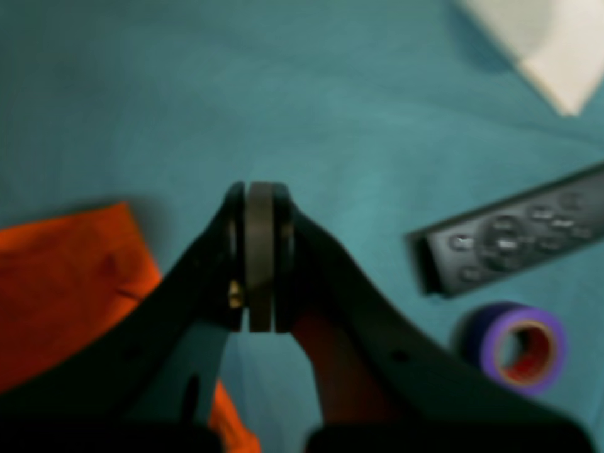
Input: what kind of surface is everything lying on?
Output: It's a flat, plain teal or blue-green surface.
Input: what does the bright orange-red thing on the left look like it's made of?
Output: fabric
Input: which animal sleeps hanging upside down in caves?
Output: a bat
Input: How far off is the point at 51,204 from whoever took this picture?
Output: Close to 15.2 cm.
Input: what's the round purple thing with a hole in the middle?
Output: a roll of tape
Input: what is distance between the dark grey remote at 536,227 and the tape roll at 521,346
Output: About 7.3 cm, straight-line.
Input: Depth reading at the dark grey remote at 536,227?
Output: 20.0 cm or so.
